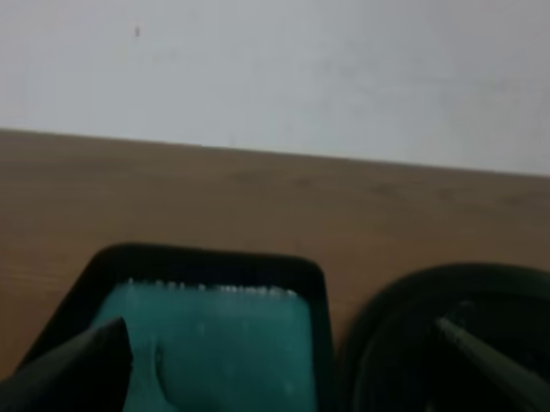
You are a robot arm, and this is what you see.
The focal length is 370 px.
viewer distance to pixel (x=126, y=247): 30.9 cm
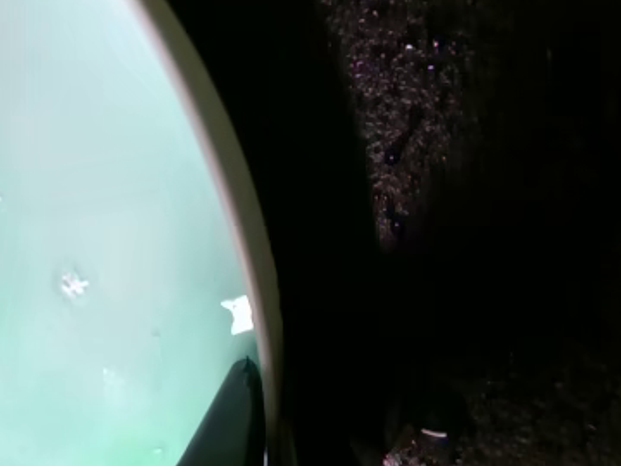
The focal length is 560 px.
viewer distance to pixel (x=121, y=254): 9.8 cm
